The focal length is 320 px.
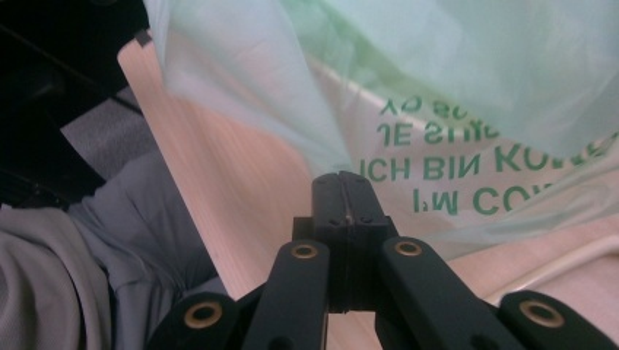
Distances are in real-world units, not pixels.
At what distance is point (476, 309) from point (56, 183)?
58.2 cm

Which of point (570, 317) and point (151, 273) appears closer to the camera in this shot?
point (570, 317)

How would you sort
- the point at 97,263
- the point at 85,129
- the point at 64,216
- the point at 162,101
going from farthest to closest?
the point at 85,129 > the point at 162,101 > the point at 64,216 > the point at 97,263

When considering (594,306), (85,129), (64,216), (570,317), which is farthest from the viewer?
(85,129)

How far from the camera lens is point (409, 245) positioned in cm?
7.7

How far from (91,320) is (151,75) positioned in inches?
12.57

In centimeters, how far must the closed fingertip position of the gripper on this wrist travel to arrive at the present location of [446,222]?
11.0

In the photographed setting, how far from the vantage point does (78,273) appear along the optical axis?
28.1 cm

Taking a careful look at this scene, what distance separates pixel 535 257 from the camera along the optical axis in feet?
0.67

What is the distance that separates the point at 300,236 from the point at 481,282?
173mm

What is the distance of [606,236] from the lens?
0.651ft

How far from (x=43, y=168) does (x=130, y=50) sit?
0.22m

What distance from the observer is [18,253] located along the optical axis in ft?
0.91

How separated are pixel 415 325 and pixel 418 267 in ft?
0.04

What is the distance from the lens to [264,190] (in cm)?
29.2

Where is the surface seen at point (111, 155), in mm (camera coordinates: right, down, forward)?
(-833, -85, 1332)

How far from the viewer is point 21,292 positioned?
24.9 cm

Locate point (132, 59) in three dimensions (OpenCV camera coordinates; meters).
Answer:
(-0.269, -0.177, 0.479)

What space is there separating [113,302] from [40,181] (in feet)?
0.95

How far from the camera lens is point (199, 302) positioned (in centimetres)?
6.1

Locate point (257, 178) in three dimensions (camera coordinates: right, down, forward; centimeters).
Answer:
(-4.9, 0.3, 30.1)

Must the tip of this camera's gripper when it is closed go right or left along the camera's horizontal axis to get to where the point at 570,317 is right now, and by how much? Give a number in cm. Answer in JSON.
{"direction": "right", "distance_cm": 3.8}

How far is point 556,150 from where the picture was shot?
0.18 m

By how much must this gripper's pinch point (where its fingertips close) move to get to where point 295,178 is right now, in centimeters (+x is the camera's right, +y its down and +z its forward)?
(-2.1, -0.4, 17.7)

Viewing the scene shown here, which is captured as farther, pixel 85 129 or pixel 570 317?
pixel 85 129

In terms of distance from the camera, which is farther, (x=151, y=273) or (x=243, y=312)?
(x=151, y=273)

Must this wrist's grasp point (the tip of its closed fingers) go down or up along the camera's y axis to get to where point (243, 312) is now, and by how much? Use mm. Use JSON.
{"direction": "down", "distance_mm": 21}
